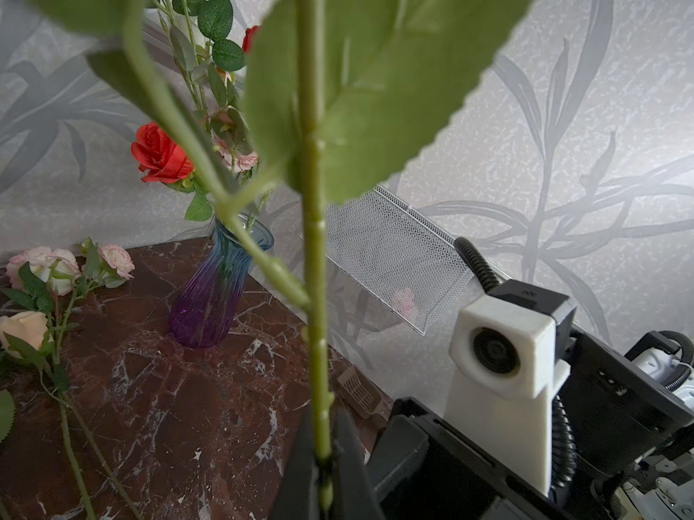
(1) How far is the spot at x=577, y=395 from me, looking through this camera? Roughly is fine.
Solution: The spot at x=577, y=395 sits about 18 cm away.
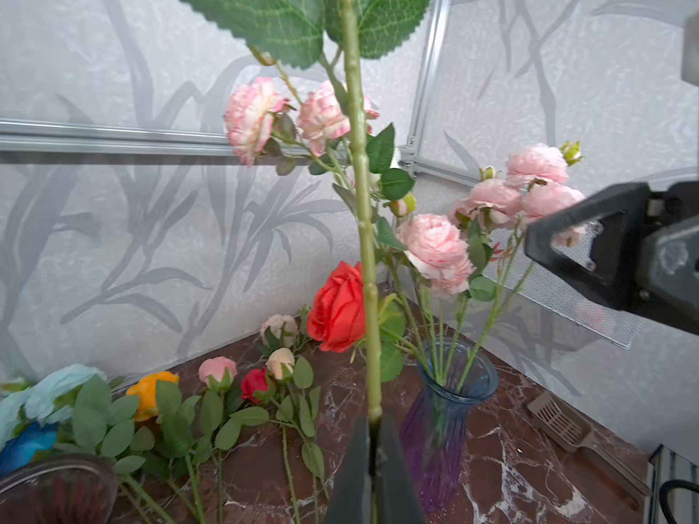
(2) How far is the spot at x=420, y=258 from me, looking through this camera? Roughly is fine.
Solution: The spot at x=420, y=258 sits about 28 cm away.
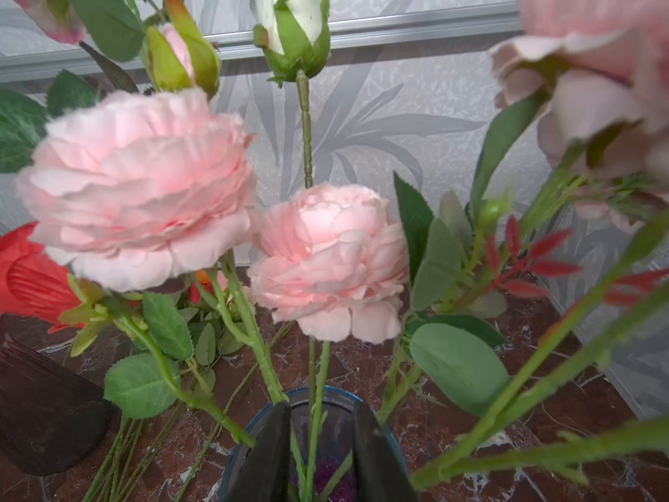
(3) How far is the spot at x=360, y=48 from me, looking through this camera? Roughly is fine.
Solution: The spot at x=360, y=48 sits about 43 cm away.
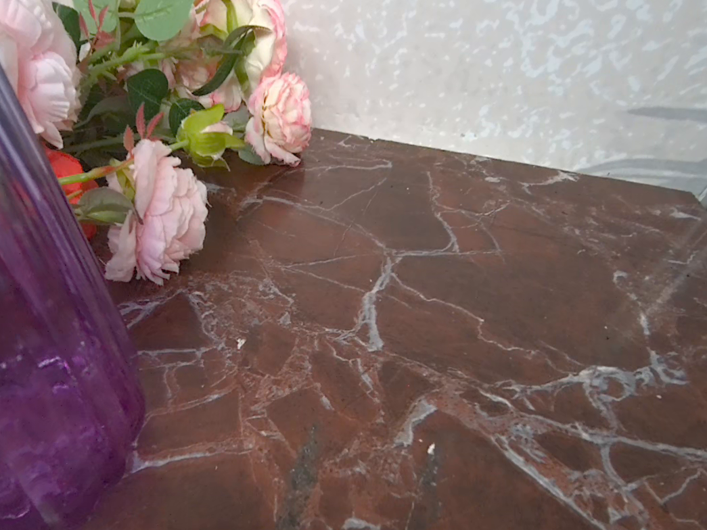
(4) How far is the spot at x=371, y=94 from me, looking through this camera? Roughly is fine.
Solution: The spot at x=371, y=94 sits about 43 cm away.
